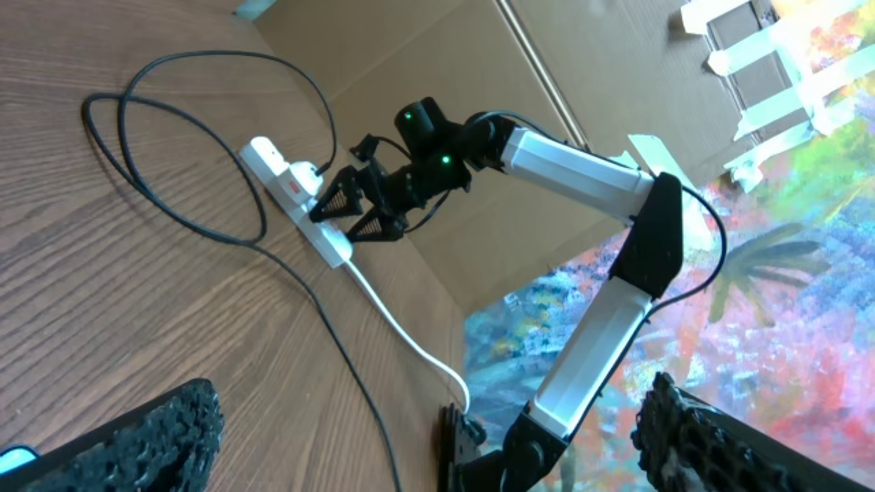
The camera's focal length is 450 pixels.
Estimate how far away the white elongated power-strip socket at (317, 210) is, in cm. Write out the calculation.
Real span ≈ 20.3 cm
Edges: (257, 137), (351, 252)
Apparent span = √((351 − 257)² + (252 − 137)²) = 149 px
Distance from the camera = focal length × real span / apparent span = 450 × 20.3 / 149 = 61.3 cm
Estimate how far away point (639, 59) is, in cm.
88.3
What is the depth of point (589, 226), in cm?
100.4
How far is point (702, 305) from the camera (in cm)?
107.8
